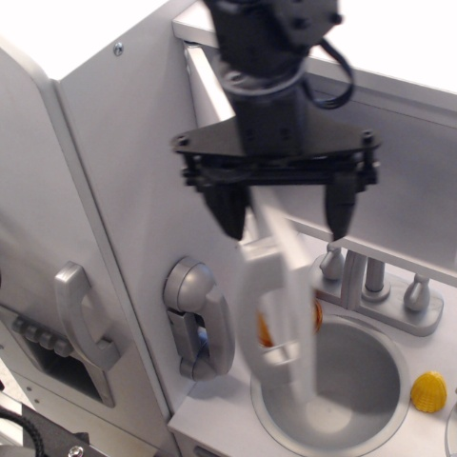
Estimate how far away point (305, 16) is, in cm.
22.3
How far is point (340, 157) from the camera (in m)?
0.288
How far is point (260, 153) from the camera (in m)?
0.277
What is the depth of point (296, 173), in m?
0.295
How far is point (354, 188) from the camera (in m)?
0.289
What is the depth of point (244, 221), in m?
0.336
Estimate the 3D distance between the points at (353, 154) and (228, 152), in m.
0.062
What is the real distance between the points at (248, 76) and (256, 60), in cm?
1.2
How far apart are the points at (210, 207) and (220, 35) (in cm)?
9.9
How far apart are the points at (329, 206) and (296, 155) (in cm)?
3.6
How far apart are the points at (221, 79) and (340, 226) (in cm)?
10.7
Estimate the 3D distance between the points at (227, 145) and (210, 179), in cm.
2.0
